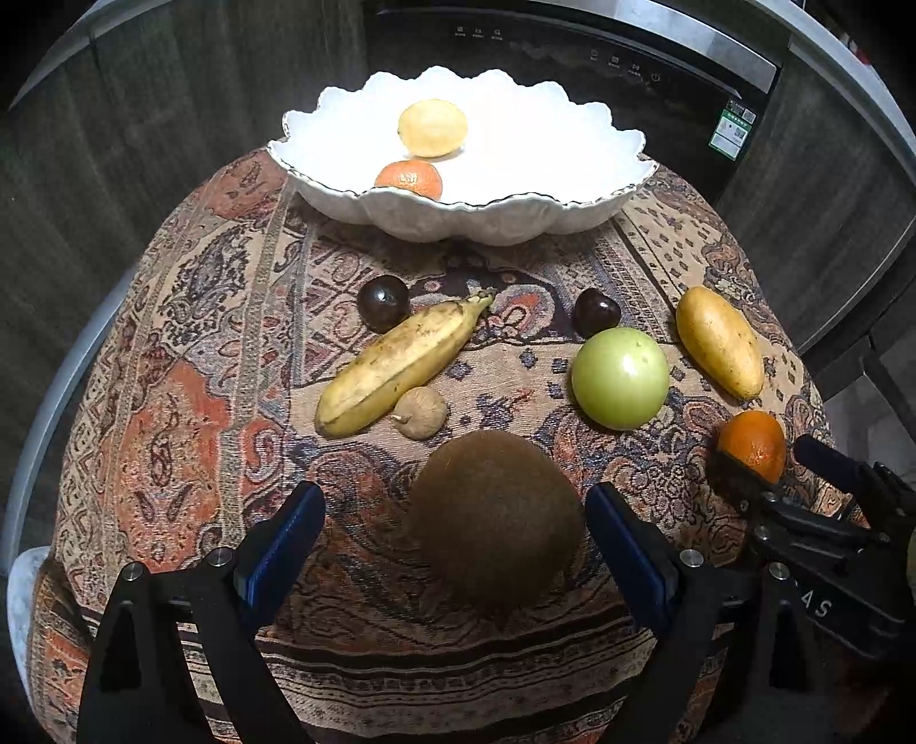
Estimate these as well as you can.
Q: If this photo were flipped upside down, would the small orange @ (410,179) appear below the banana?
[A] no [B] yes
A: [B] yes
Q: If the mango and the lemon swapped places, which one would move rightward in the picture, the mango or the lemon?
[A] the lemon [B] the mango
A: [A] the lemon
Q: Leaving out the nearer of the brown kiwi and the small orange @ (410,179) to the camera, is the brown kiwi the one left?
[A] no [B] yes
A: [A] no
Q: To push the banana closer to the green apple, which way in the camera image should the gripper shove it, left or right?
[A] left [B] right
A: [B] right
Q: If a background remover erased everything farther away than the nearer of the brown kiwi and the banana, would the brown kiwi survive?
[A] no [B] yes
A: [B] yes
Q: Suppose the camera were aimed squarely at the mango. Which way, left or right, should it pan to center the lemon?
[A] right [B] left
A: [B] left
